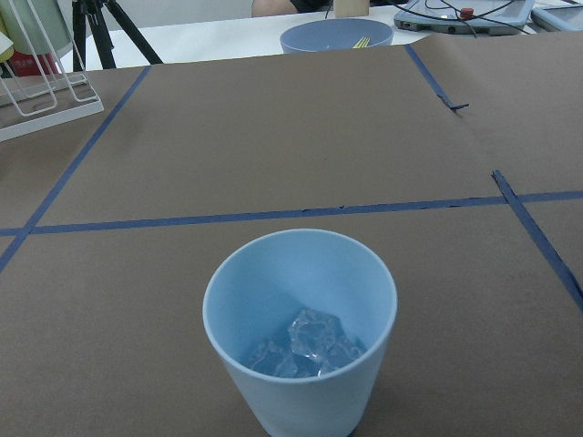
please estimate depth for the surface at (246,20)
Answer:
~121.3 cm.
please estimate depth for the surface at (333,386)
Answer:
~14.8 cm.
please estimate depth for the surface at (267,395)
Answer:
~15.4 cm.
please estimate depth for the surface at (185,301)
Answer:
~28.4 cm.
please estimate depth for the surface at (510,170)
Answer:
~36.9 cm.
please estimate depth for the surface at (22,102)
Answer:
~58.6 cm.
